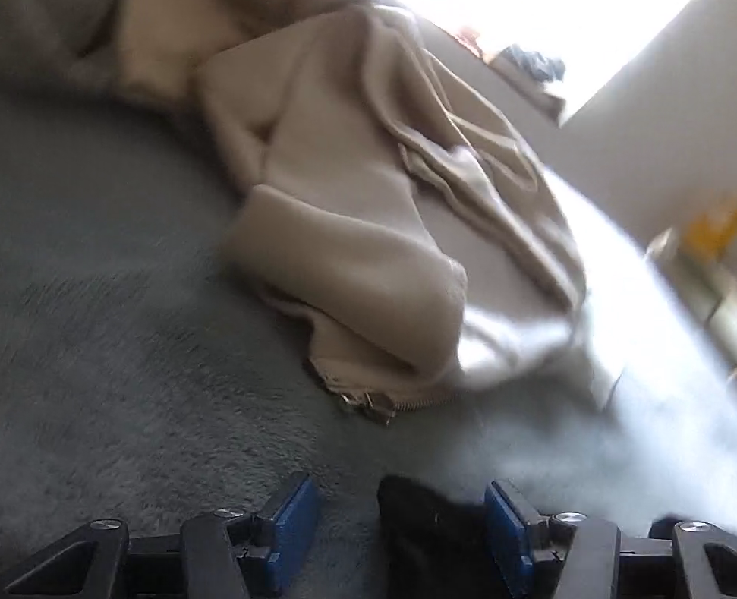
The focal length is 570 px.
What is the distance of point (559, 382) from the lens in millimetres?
294

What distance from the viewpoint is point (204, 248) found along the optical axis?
188 millimetres

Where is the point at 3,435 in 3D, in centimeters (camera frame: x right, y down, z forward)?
(-7.3, 2.5, 9.4)

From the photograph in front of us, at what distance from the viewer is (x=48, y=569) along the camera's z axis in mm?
73

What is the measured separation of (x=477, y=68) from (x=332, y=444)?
2066 millimetres

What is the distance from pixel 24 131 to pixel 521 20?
245.8 centimetres

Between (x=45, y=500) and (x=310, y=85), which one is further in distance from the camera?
(x=310, y=85)

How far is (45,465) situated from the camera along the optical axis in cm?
9.6

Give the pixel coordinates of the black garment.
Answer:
[429, 542]

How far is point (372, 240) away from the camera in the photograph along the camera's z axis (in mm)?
197

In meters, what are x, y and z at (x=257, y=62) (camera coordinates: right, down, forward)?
(-0.057, -0.121, 0.270)

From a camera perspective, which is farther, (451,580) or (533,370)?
(533,370)

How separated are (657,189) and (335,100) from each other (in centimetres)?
215.7

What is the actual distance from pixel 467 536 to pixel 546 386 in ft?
0.515

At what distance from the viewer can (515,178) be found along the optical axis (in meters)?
0.396

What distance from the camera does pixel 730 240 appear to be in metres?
1.965

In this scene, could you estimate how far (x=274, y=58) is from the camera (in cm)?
27.6

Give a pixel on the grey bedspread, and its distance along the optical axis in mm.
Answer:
[20, 352], 111 mm

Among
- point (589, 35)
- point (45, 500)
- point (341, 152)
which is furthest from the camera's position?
point (589, 35)
